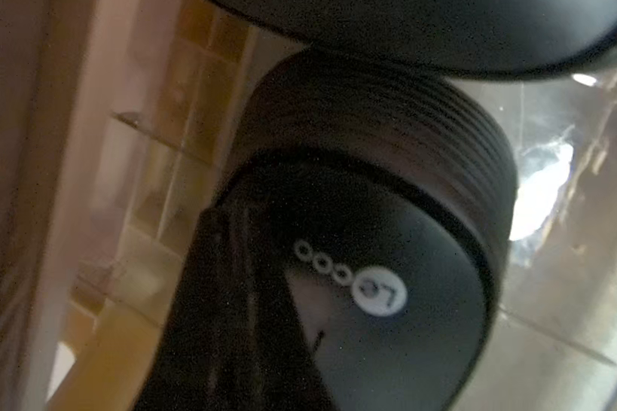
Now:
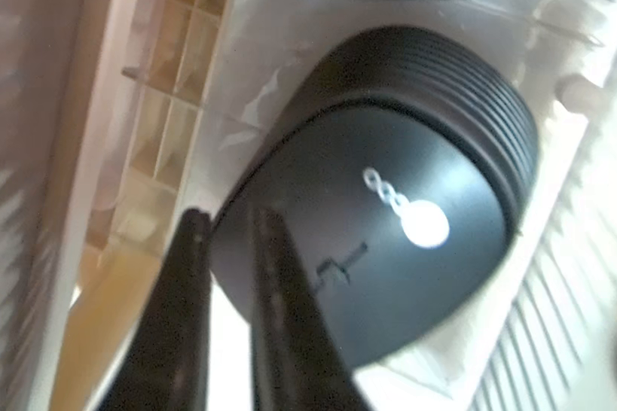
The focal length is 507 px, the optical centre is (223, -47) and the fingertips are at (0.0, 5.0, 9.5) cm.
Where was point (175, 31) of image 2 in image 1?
[185, 74]
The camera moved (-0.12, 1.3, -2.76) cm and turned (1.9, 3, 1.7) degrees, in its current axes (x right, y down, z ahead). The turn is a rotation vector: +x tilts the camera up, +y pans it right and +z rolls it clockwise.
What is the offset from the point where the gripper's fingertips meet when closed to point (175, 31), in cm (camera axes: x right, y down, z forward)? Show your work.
In image 1: (185, 74)
Lens distortion: small
Corrected for the turn = (185, 74) rotated by (-1.9, -3, -1.7) degrees = (162, 94)
Parallax in y = 94 - 31 = 63 px
Pixels from centre = 94 - (-47) = 141 px
Depth = (focal length × move down - pixels from centre × move ahead) / parallax = (507 × 1.3 - 141 × (-2.76)) / 63 = (659.1 - (-389.16)) / 63 = 1048.26 / 63 = 16.6 cm
Right of the camera ≈ -1.6 cm
Down from the camera ≈ 2.4 cm
From the fingertips = (right, down, depth) - fingertips = (-1.6, 2.4, 16.6) - (0.0, 5.0, 9.5) = (-1.6, -2.6, 7.1) cm
Between the fingers? no
